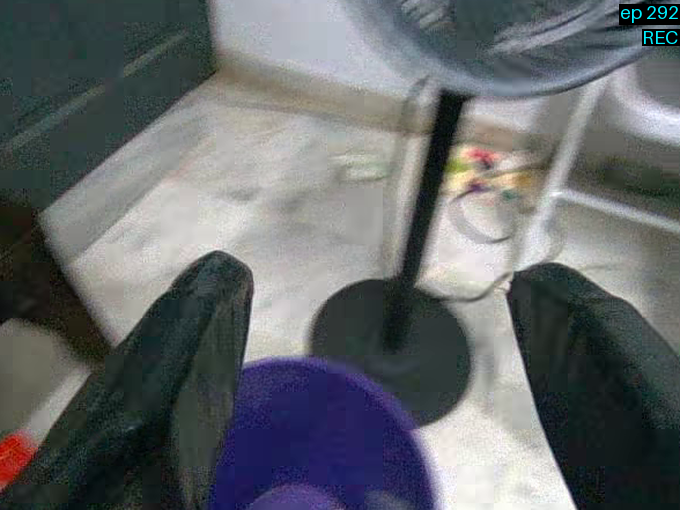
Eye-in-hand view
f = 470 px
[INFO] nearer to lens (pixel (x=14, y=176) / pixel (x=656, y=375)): pixel (x=656, y=375)
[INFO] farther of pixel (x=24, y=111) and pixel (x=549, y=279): pixel (x=24, y=111)
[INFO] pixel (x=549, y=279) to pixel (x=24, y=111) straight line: 1.062 meters
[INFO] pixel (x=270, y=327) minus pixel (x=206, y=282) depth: 0.767 meters
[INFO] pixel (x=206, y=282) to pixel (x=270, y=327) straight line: 0.784 meters
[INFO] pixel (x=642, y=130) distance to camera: 0.682 meters
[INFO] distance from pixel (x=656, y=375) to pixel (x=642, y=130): 0.764 meters
